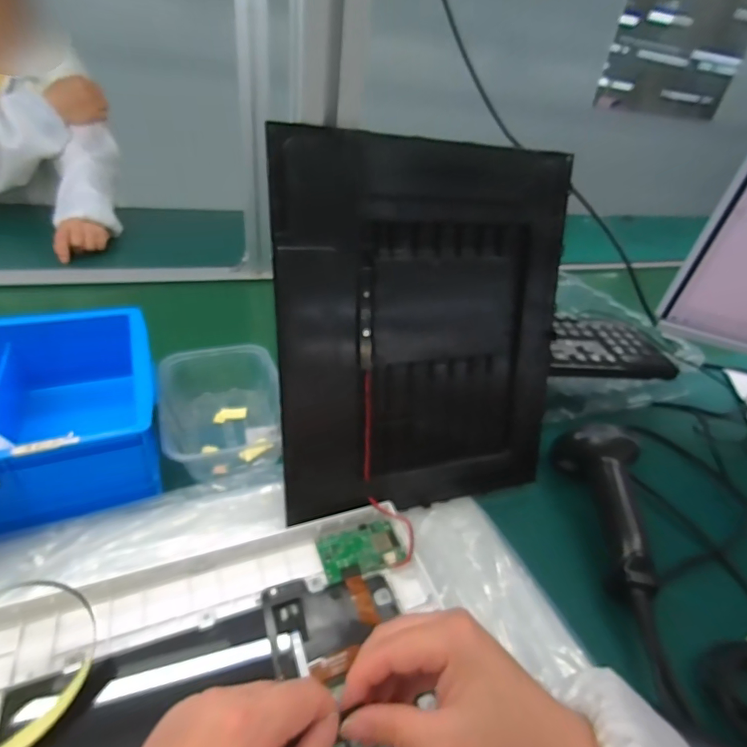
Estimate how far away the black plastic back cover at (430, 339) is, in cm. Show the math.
Endpoints: (410, 136), (410, 507)
Physical span ≈ 29.5 cm
Apparent span = 507 − 136 = 371 px
Focal length ≈ 440 px
Depth = focal length × physical span ÷ apparent span = 440 × 29.5 ÷ 371 = 35.0 cm
